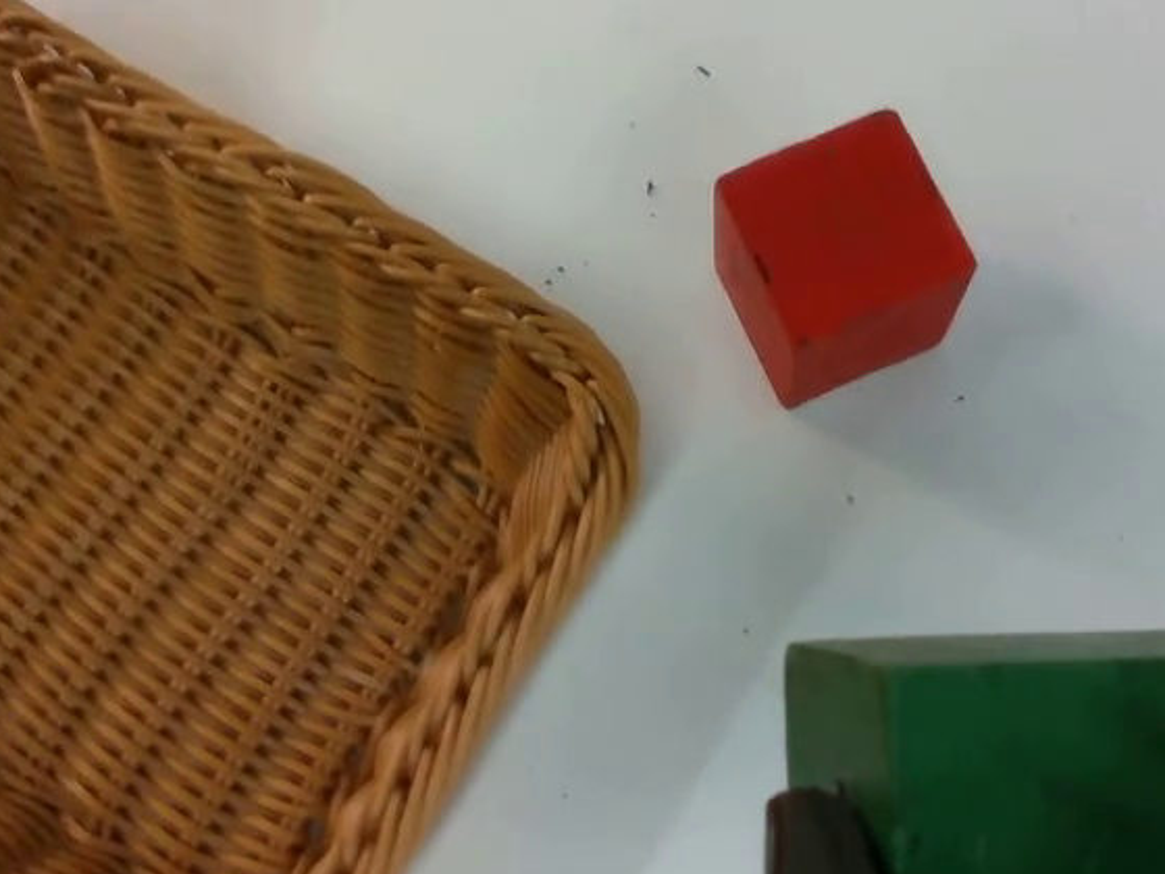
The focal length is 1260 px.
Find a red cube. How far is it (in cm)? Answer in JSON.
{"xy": [843, 256], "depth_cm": 30.7}
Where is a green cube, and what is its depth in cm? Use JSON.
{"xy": [1059, 812], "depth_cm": 10.1}
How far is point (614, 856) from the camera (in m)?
0.324
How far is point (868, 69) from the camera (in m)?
0.376
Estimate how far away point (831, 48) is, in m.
0.378
